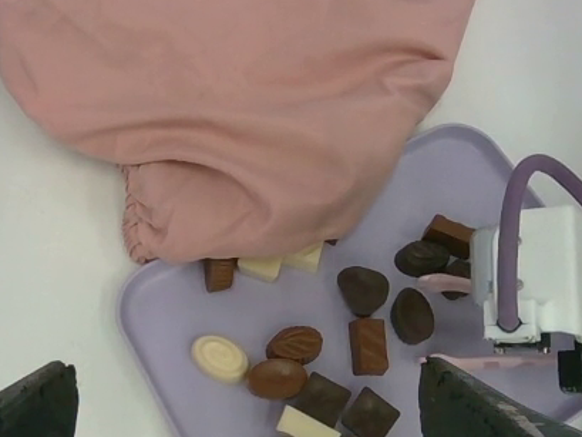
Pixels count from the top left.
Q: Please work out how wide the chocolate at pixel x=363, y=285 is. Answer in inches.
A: Around 1.2in
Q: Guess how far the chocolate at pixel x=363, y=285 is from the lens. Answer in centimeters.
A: Around 39.2cm
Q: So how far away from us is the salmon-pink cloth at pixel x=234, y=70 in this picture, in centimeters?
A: Around 41.5cm
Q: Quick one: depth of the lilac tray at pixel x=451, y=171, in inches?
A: Around 18.0in
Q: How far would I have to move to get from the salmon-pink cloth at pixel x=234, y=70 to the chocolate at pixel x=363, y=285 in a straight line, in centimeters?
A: Around 16.9cm
